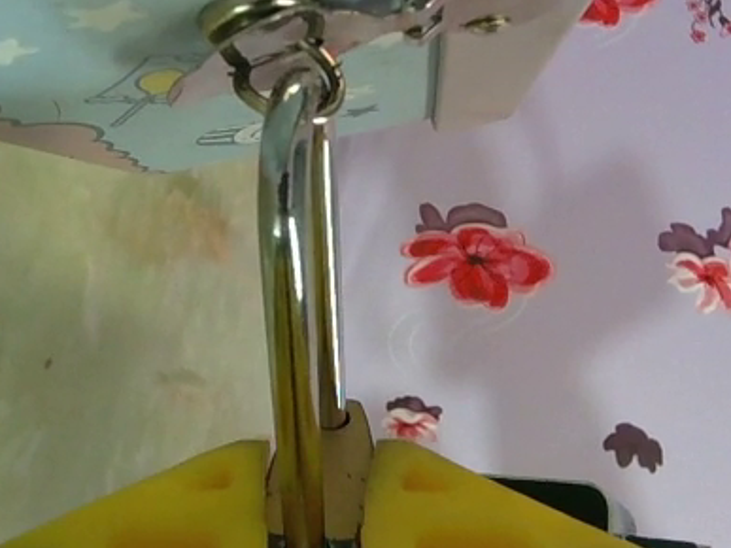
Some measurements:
the silver shackle near x=299, y=301 camera depth: 0.07 metres.
camera-to-spot at x=597, y=10 distance: 0.66 metres.
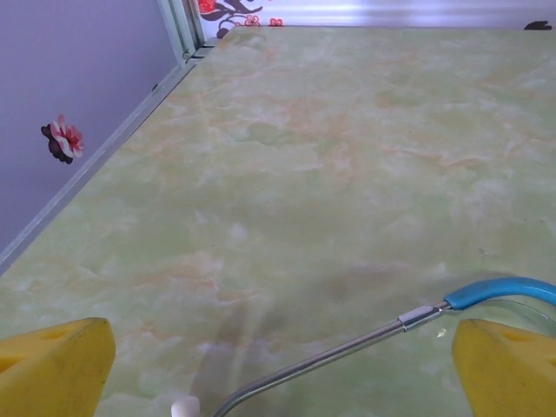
the stethoscope near x=347, y=347 camera depth: 0.16 metres.
camera-to-spot at x=262, y=350 distance: 0.16 metres.
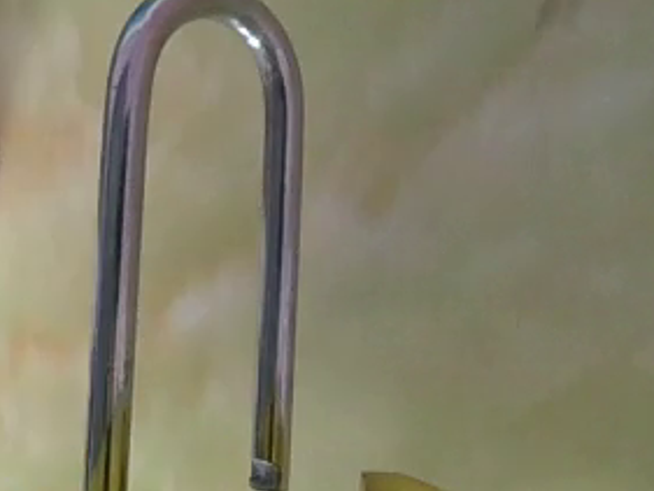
the spot at x=154, y=275 camera depth: 0.13 metres.
camera-to-spot at x=47, y=315 distance: 0.14 metres.
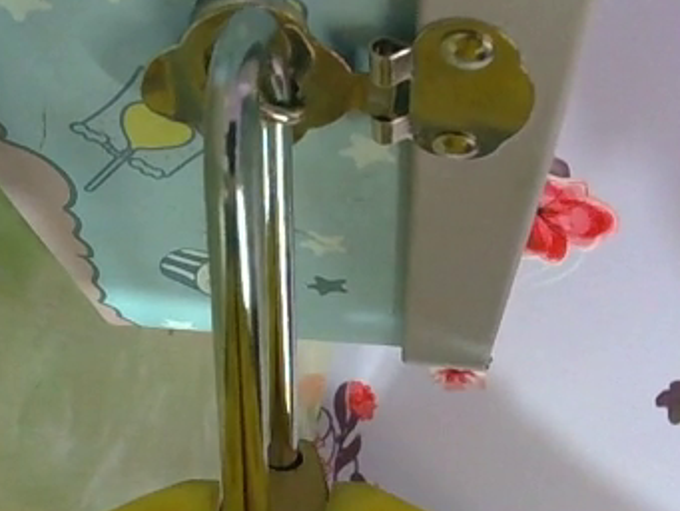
the shackle near x=256, y=314 camera depth: 0.06 metres.
camera-to-spot at x=605, y=374 distance: 0.62 metres.
